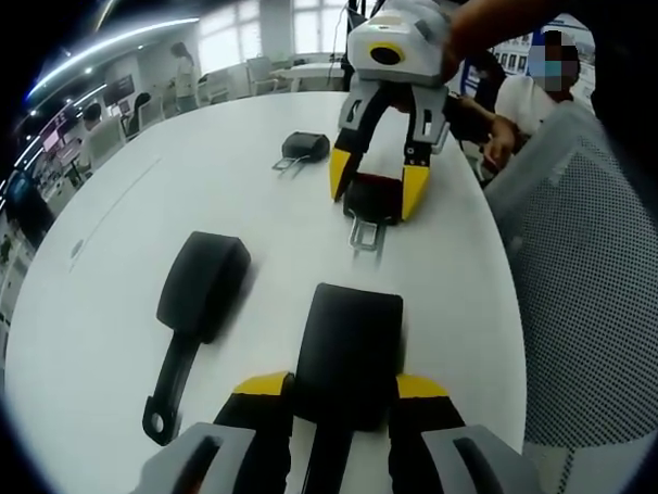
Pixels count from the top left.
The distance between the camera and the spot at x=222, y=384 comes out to 113 mm.
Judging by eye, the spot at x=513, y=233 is 202 mm from the camera.
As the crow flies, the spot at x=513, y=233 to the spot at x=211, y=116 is 734 mm.
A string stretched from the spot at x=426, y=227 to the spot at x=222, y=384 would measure 206 mm.
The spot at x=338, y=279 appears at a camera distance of 163 mm.
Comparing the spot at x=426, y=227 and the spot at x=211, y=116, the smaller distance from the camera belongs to the spot at x=426, y=227.
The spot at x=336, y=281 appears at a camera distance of 162 mm.
